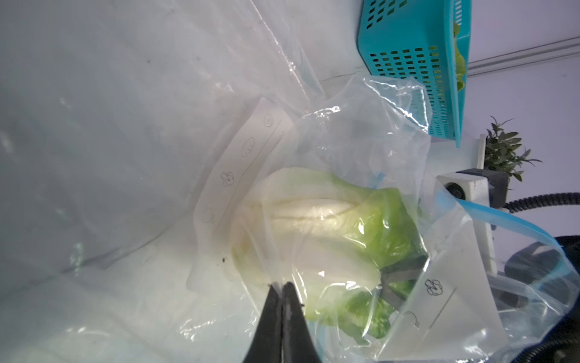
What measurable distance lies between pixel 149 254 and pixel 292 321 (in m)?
0.087

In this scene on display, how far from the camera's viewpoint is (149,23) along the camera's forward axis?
4.11 inches

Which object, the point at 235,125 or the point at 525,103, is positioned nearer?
the point at 235,125

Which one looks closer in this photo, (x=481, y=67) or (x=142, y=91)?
(x=142, y=91)

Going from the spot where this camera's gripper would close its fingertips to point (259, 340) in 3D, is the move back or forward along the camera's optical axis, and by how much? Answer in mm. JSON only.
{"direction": "back", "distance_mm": 34}

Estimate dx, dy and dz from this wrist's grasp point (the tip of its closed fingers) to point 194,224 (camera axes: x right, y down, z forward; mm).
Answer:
(-57, -24, 32)

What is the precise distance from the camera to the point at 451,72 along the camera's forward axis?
0.773ft

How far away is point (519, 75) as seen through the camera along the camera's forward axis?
1.817ft

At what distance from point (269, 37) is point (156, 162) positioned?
0.124 metres

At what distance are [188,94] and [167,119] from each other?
0.063 feet

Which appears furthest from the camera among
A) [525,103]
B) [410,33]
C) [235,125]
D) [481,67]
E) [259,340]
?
[481,67]

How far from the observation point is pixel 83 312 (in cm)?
9.3

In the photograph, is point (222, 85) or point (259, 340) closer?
point (259, 340)

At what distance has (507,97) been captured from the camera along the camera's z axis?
565mm

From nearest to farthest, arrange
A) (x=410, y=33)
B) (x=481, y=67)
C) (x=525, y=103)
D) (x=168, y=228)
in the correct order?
(x=168, y=228) < (x=410, y=33) < (x=525, y=103) < (x=481, y=67)

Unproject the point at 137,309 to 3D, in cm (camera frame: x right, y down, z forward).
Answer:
(-7.9, 6.5, 10.8)

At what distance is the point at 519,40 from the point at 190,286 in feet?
2.823

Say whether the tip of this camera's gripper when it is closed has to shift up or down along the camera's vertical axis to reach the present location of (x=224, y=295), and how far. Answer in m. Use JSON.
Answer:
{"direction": "down", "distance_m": 0.028}

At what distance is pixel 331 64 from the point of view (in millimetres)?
233

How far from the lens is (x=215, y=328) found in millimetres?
144

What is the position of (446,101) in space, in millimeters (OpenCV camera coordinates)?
(234, -105, 295)

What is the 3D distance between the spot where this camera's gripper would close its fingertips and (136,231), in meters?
0.083

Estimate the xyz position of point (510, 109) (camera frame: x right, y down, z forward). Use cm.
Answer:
(62.1, -18.1, 56.0)

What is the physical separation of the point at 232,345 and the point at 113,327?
8.7 centimetres

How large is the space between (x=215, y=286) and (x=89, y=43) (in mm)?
141

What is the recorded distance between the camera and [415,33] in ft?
0.722

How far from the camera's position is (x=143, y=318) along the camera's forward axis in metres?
0.111
